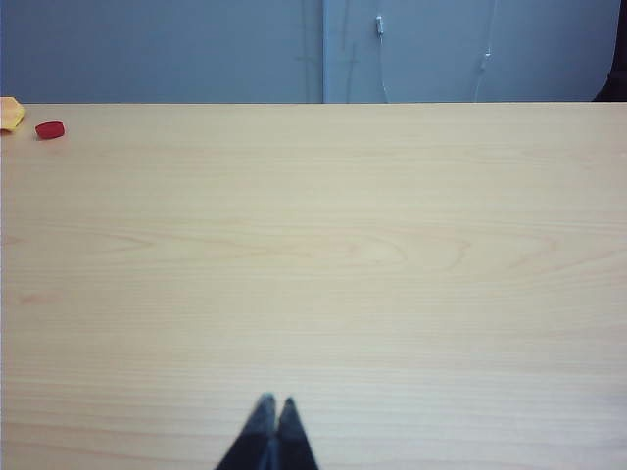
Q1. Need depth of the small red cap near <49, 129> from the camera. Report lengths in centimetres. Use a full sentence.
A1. The small red cap near <49, 129> sits 58 cm from the camera.

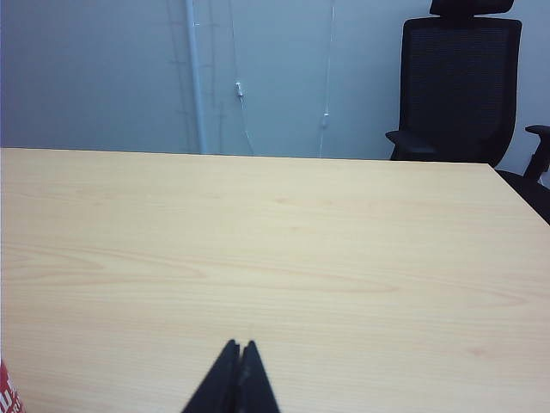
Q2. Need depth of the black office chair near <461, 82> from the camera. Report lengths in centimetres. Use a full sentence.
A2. The black office chair near <461, 82> sits 142 cm from the camera.

